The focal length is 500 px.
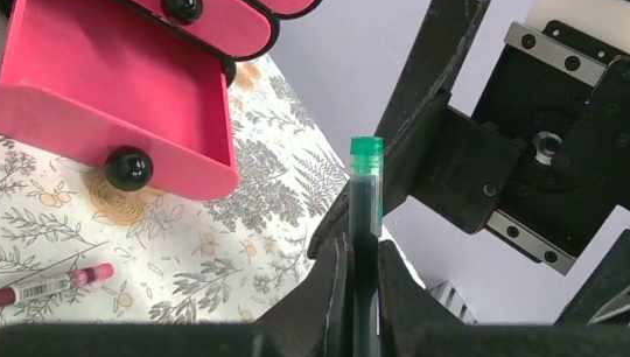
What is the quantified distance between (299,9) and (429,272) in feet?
1.490

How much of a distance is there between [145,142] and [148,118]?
75 millimetres

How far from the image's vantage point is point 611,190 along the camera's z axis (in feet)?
0.612

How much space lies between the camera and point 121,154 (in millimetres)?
347

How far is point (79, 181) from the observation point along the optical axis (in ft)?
1.148

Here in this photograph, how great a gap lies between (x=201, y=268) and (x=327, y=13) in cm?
48.0

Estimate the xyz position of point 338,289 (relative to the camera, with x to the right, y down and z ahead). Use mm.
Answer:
(5, 22, 101)

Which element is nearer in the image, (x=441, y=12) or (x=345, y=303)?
(x=345, y=303)

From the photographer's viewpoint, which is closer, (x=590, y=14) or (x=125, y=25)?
(x=590, y=14)

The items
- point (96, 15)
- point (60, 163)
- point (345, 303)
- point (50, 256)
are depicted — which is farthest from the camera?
point (96, 15)

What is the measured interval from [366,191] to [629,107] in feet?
0.374

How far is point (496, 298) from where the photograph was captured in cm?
71.8

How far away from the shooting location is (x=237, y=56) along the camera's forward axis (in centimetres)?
46.3

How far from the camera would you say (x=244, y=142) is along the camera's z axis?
1.745 feet

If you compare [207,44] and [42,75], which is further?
[207,44]

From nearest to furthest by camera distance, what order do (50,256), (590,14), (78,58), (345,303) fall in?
(345,303) < (590,14) < (50,256) < (78,58)

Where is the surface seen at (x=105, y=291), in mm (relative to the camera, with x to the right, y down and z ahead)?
(-125, 68, 316)

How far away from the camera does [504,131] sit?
217 mm

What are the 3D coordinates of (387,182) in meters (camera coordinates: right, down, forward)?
(0.031, 0.002, 0.210)

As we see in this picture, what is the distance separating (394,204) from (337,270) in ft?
0.404

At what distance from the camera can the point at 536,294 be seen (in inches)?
27.26

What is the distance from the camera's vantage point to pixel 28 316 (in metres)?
0.275

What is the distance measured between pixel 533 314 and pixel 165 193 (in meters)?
0.559
